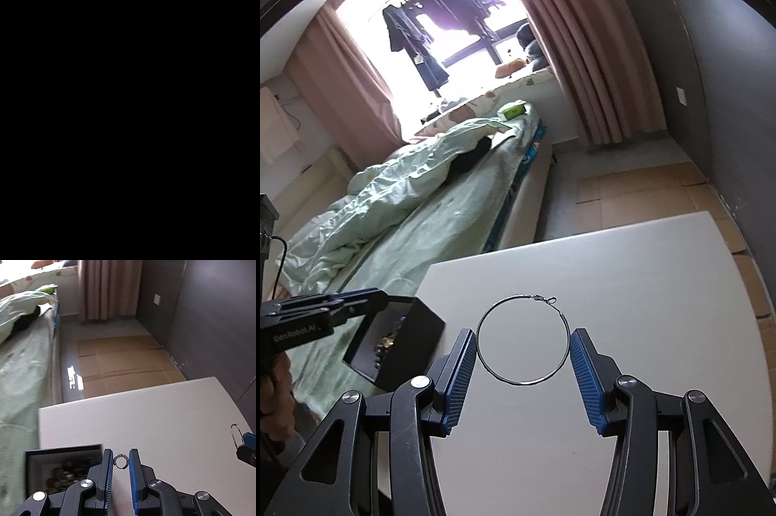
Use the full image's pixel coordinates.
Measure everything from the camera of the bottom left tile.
Measured point to point, point (155, 302) and the open black box located at (64, 470) are 137.4cm apart.
Measured point to point, point (85, 448) and point (218, 468) are 23.0cm apart.
Measured point to point, point (180, 351) and point (171, 288) are 48.6cm apart.
